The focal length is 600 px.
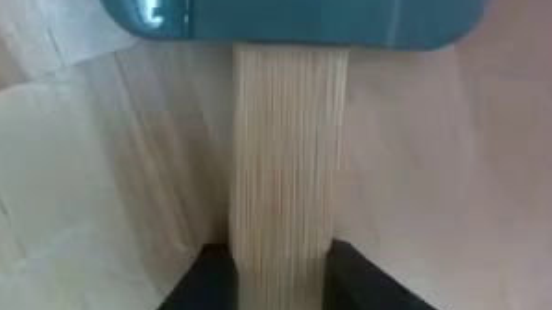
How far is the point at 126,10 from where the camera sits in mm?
85

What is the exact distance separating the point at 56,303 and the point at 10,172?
25 mm

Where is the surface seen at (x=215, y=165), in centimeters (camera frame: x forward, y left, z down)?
(10.0, 1.0, 0.2)

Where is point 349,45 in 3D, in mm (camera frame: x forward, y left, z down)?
(90, -11, -16)

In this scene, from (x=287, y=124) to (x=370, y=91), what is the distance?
15 millimetres

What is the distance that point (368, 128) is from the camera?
0.10 m

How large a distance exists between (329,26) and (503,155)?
39 mm

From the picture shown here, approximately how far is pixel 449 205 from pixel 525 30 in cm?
3.1

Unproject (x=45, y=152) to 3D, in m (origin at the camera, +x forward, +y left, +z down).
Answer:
(0.096, 0.038, 0.000)

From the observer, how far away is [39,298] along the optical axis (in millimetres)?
102

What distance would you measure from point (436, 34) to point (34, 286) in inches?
3.06

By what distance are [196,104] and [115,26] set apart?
1.7 cm

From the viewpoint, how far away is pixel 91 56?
93 millimetres

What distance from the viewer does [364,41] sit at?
0.291 ft

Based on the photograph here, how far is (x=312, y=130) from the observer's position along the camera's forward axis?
9.6cm

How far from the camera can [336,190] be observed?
99mm

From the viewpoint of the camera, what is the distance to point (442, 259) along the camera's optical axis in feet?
0.35

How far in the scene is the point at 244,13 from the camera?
86 millimetres
